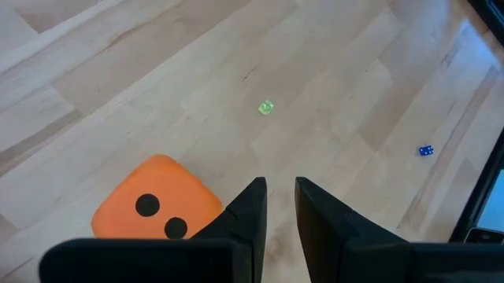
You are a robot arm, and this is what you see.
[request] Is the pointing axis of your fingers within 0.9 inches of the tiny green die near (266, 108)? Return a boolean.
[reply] True
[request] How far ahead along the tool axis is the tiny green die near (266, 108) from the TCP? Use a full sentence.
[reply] The forward offset of the tiny green die near (266, 108) from the gripper's fingertips along the gripper's pointing direction is 22.3 centimetres.
